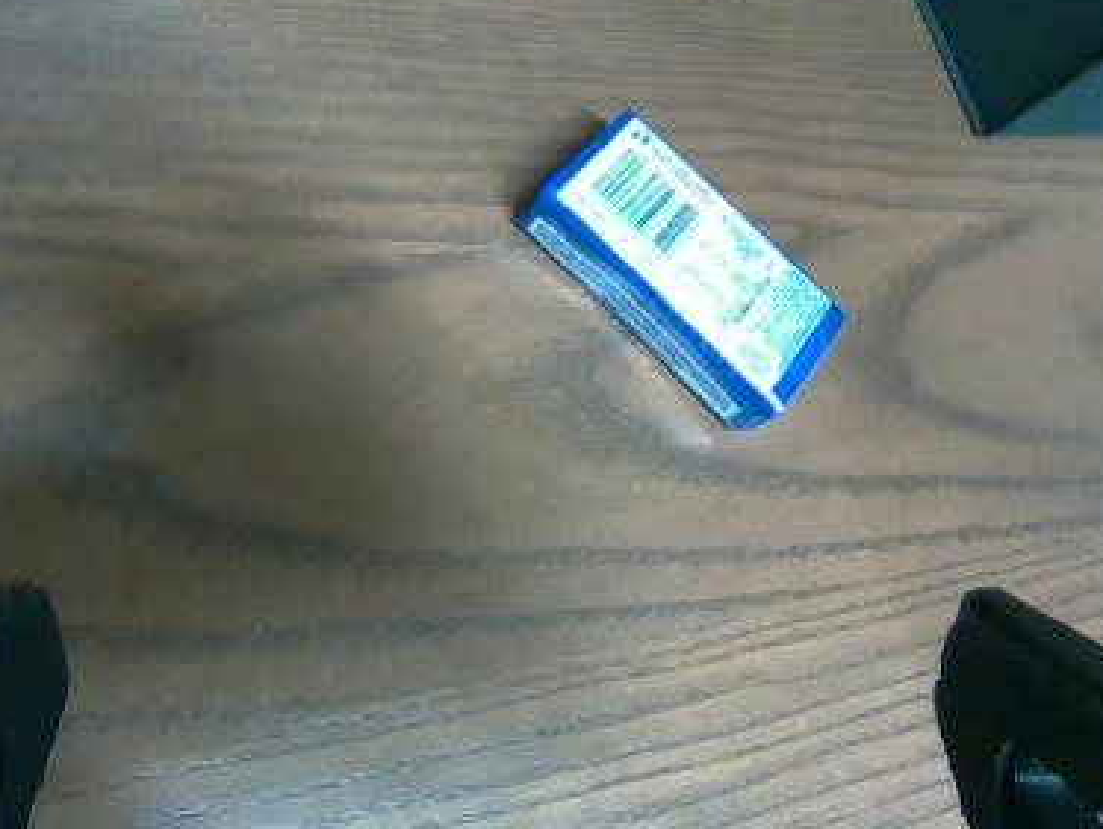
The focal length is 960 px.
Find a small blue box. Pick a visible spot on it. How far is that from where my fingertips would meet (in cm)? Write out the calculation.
Where the fingertips would meet: at (484, 639), depth ≈ 9.5 cm
Small blue box: at (635, 222), depth ≈ 22.7 cm
Ahead = object depth − fingertip depth = 22.7 − 9.5 = 13.2 cm
Right of the fingertips ≈ 3.4 cm
Down from the fingertips ≈ -5.2 cm
Total distance = √(ahead² + right² + down²) = √(13.2² + 3.4² + (-5.2)²) = 14.6 cm
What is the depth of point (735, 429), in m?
0.237
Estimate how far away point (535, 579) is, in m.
0.210
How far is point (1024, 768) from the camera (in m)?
0.081
